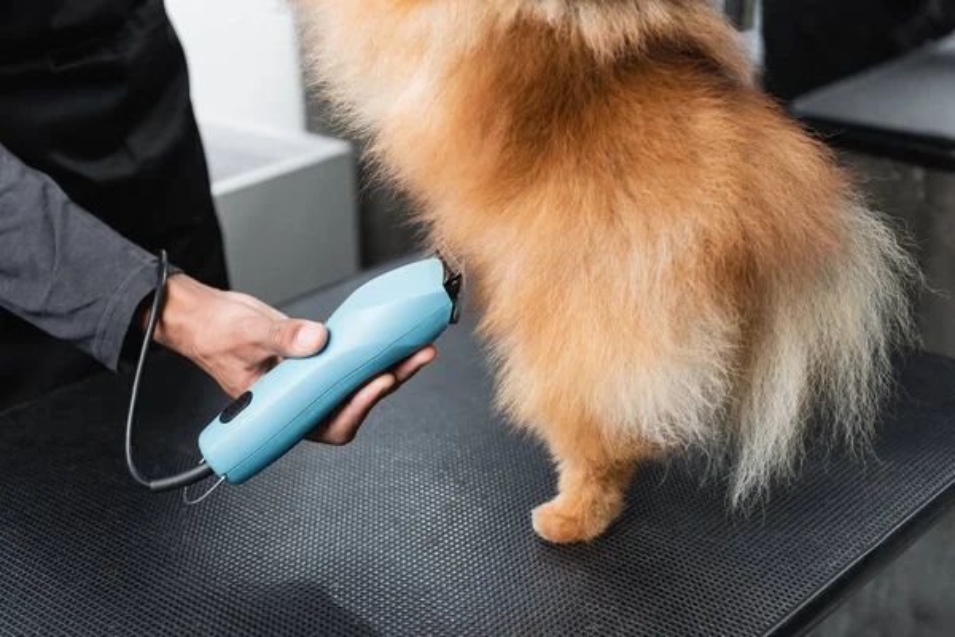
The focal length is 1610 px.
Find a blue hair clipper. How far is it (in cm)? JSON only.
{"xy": [314, 378], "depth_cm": 92.2}
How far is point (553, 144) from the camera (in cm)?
89.5
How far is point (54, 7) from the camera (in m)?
1.11
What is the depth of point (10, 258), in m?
0.99
